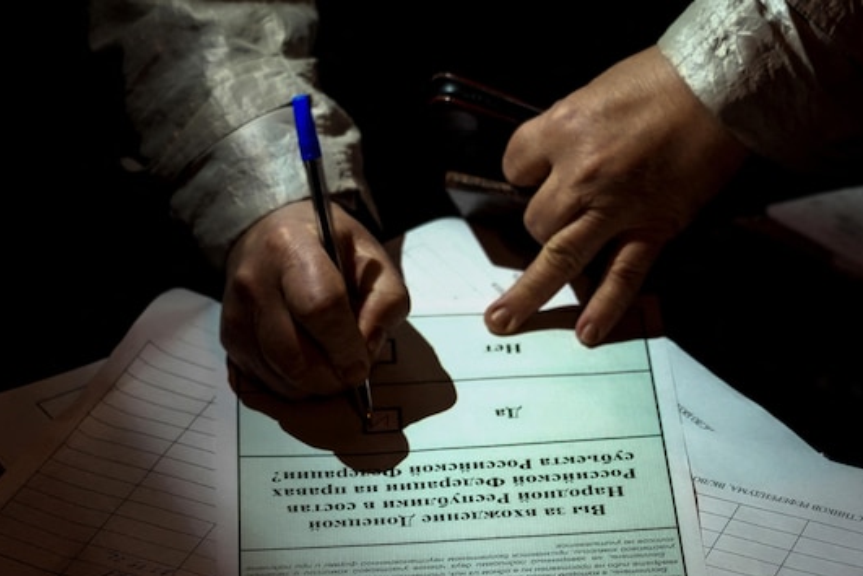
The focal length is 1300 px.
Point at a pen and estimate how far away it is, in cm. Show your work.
Location: (324, 213)
Edge pixels: (298, 96), (369, 422)
Apparent size = √((369 − 298)² + (422 − 96)²) = 334 px
Actual size ≈ 14.0 cm
Depth = focal length × actual size ÷ apparent size = 1300 × 14.0 ÷ 334 = 54.5 cm
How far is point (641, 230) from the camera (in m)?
0.63
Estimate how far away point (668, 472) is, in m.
0.56
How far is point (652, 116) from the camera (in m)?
0.62
